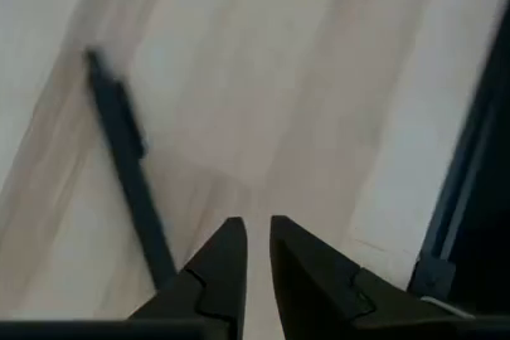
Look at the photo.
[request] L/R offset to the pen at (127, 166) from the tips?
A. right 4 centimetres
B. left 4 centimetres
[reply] B
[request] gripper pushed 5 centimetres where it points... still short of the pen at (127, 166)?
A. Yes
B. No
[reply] B
